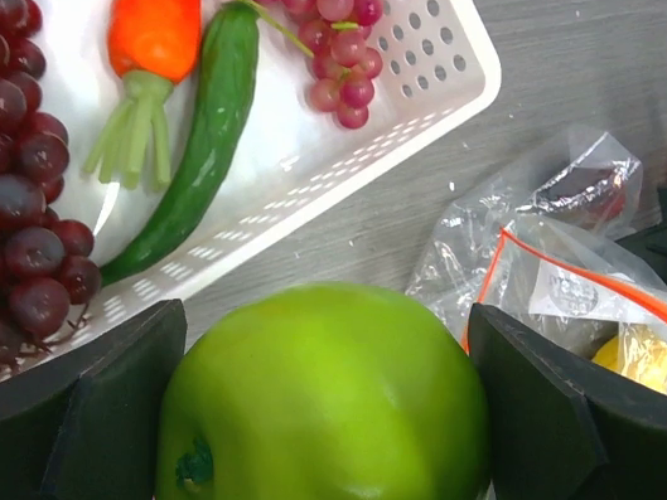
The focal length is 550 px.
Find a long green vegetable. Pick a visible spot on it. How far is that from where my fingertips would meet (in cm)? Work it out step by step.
Where the fingertips would meet: at (321, 311), depth ≈ 14.9 cm
Long green vegetable: at (231, 40), depth ≈ 26.5 cm
Forward = object depth - fingertip depth = 26.5 - 14.9 = 11.6 cm
Right of the fingertips ≈ -4.6 cm
Down from the fingertips ≈ -11.8 cm
Straight-line distance = √(forward² + right² + down²) = √(11.6² + (-4.6)² + (-11.8)²) = 17.2 cm
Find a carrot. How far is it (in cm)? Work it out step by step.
Location: (156, 10)
Edges: (108, 55), (192, 69)
Size in the image = √((192 - 108)² + (69 - 55)²) = 85 px
Actual size ≈ 3.8 cm
Distance = focal length × actual size / size in the image = 550 × 3.8 / 85 = 24.6 cm
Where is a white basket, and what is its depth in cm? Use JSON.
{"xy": [304, 164], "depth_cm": 31.0}
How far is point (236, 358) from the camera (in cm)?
10.4
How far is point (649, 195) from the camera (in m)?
0.429
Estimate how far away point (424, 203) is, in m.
0.347
